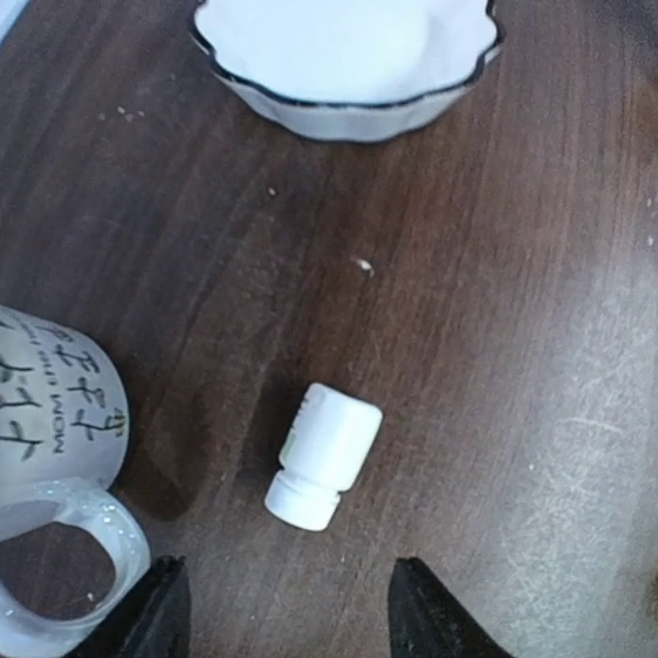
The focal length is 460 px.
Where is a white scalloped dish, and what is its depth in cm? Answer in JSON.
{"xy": [332, 69], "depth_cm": 19.8}
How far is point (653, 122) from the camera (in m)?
0.187
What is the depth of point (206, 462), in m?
0.189
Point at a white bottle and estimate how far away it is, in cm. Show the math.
Pixel: (335, 428)
Edge pixels: (294, 524), (348, 396)
Apparent size = √((348 − 294)² + (524 − 396)²) = 139 px
Actual size ≈ 5.0 cm
Depth = focal length × actual size / apparent size = 460 × 5.0 / 139 = 16.5 cm
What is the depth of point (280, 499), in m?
0.159
